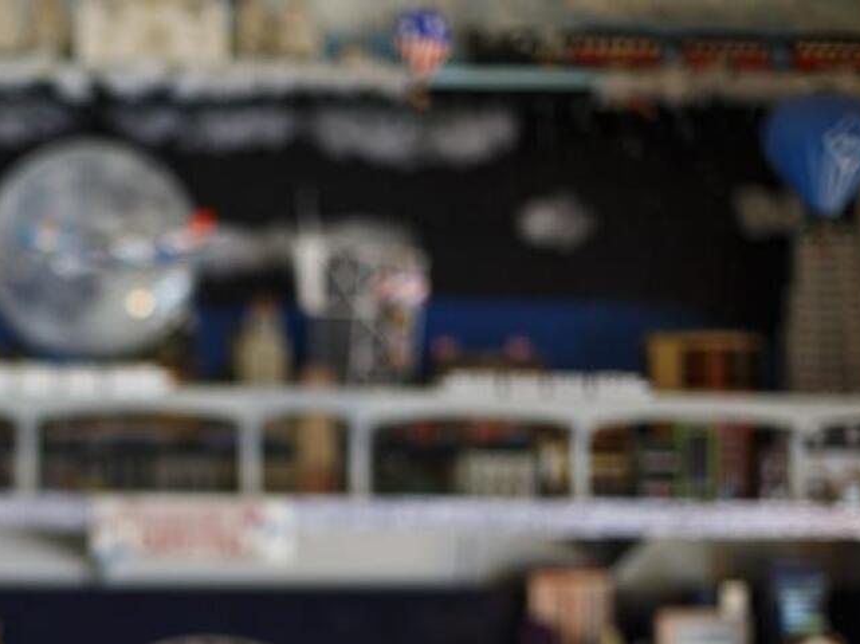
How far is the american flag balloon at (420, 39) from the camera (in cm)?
435.5
